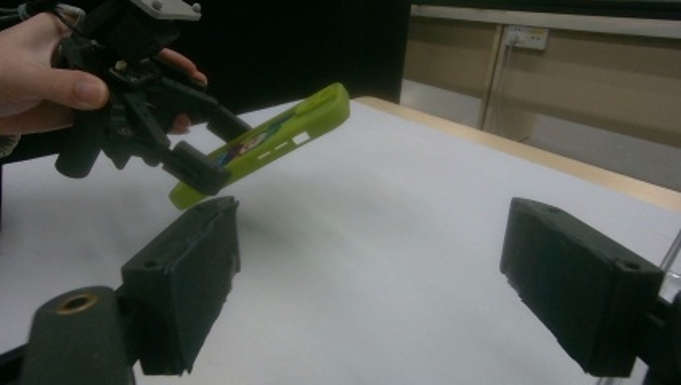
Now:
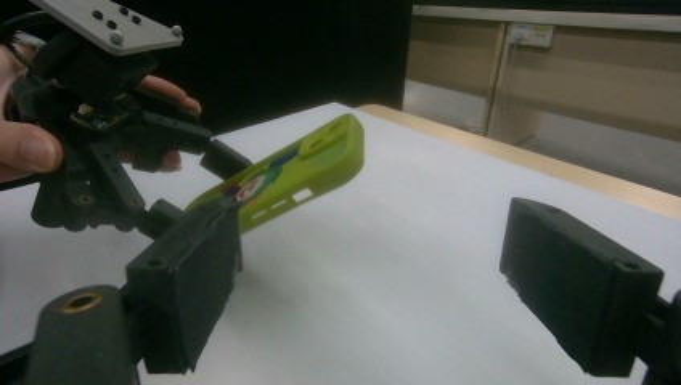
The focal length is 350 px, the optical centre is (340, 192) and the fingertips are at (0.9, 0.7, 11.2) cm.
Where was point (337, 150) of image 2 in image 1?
[328, 104]
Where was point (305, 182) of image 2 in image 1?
[303, 127]
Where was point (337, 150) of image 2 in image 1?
[328, 104]
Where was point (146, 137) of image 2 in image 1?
[163, 98]
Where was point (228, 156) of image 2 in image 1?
[232, 120]
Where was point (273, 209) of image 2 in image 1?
[277, 149]
